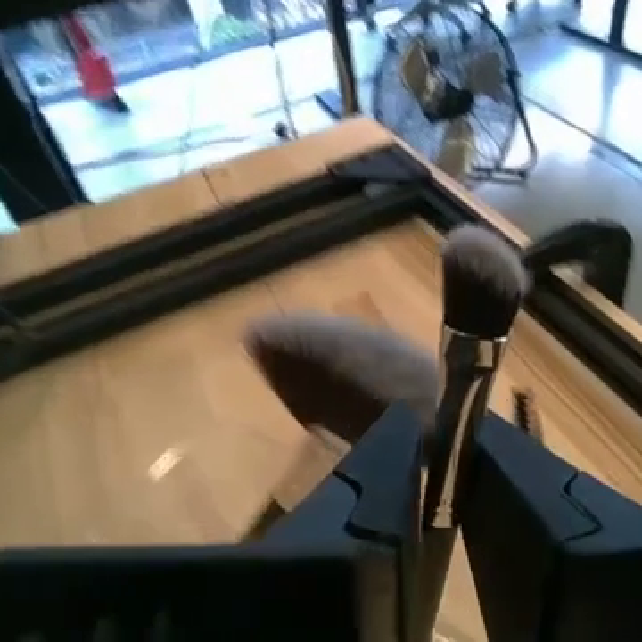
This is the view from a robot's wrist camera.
tip-to-brush at 466,364 offset (metres; positive means right and up and forward) ... (+0.001, +0.021, -0.021)
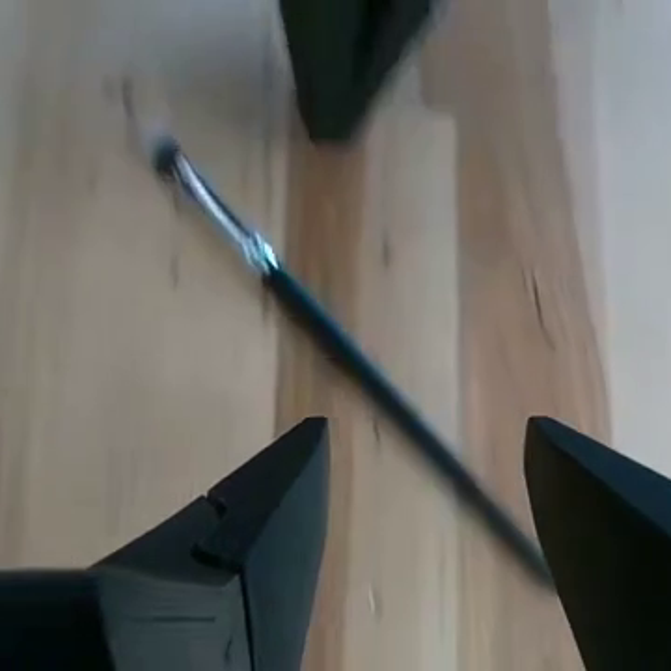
tip-to-slim dark makeup brush at 330,336 offset (metres; use signs: + is right and up and forward) ... (-0.022, +0.007, +0.034)
